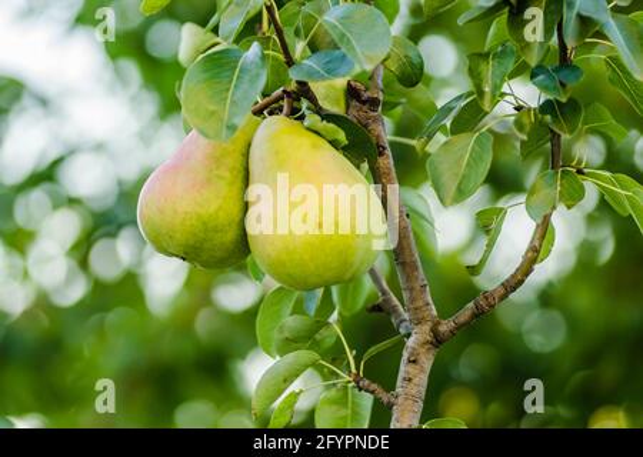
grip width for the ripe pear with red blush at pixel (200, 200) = 0.06 m.
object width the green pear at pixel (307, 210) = 0.07 m.
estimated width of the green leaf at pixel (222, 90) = 0.04 m.
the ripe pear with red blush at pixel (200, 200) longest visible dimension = 0.09 m.
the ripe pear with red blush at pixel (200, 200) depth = 0.91 m.
